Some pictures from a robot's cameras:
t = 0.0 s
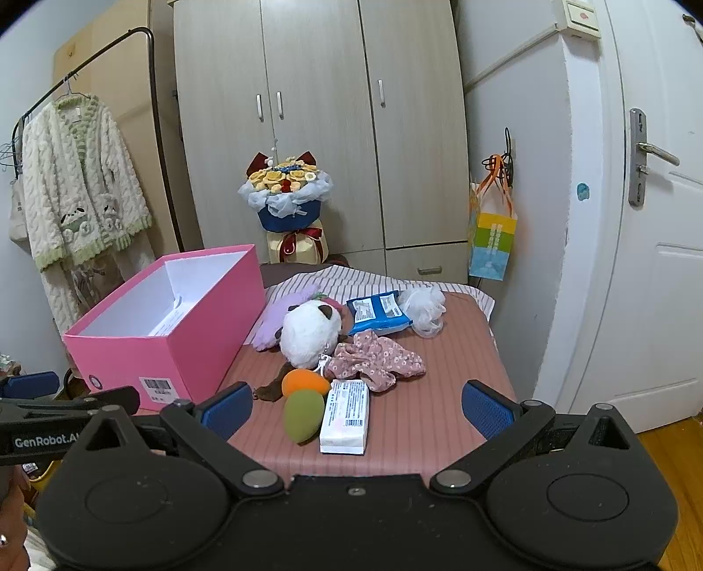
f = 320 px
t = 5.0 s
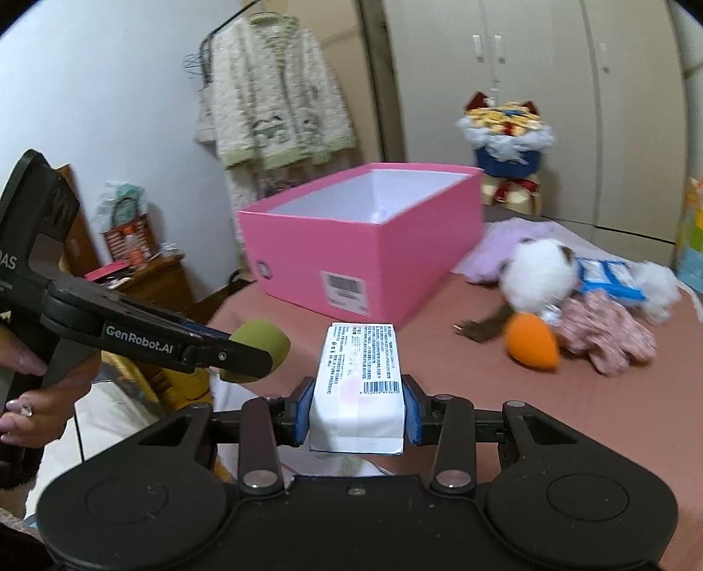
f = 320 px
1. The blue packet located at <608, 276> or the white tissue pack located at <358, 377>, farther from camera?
the blue packet
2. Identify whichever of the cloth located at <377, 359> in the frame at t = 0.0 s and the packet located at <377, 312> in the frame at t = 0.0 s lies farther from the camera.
the packet
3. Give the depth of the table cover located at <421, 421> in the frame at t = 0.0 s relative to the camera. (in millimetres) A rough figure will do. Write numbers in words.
three hundred fifteen millimetres
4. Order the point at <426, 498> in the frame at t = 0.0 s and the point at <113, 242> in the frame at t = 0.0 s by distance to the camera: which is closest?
the point at <426, 498> in the frame at t = 0.0 s
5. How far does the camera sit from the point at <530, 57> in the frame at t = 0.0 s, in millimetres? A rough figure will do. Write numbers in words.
five hundred twenty-two millimetres
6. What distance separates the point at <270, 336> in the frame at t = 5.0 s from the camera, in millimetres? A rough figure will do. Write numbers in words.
two hundred thirteen millimetres
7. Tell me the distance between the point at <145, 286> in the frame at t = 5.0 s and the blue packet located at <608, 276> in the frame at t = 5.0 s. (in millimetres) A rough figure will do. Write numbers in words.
one thousand three hundred fifty-three millimetres
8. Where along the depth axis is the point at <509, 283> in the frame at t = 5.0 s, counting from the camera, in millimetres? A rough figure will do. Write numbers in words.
three hundred one millimetres
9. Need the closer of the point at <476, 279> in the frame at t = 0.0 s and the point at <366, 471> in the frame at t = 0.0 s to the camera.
the point at <366, 471> in the frame at t = 0.0 s
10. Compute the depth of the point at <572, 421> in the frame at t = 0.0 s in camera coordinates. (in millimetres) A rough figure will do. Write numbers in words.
seventy-four millimetres
